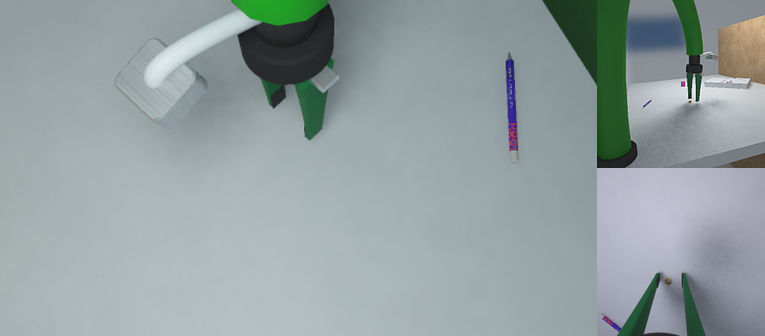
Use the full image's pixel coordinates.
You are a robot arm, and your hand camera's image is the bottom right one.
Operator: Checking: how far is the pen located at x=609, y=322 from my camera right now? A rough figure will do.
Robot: 22 cm
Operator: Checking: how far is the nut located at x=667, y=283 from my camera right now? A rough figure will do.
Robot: 19 cm
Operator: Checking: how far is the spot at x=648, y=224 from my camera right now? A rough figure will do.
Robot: 16 cm
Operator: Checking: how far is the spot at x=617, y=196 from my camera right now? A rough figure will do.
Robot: 15 cm
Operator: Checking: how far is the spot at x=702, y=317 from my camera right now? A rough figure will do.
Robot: 22 cm
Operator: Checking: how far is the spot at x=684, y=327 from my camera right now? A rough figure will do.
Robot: 23 cm
